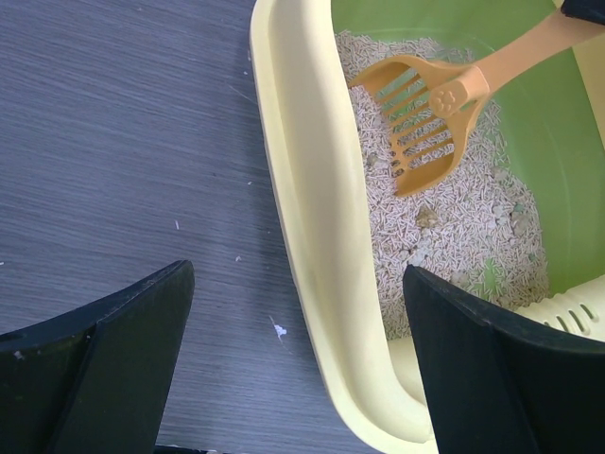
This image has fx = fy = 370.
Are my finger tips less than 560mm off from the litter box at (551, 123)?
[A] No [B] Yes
[B]
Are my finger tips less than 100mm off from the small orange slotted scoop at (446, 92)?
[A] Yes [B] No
[B]
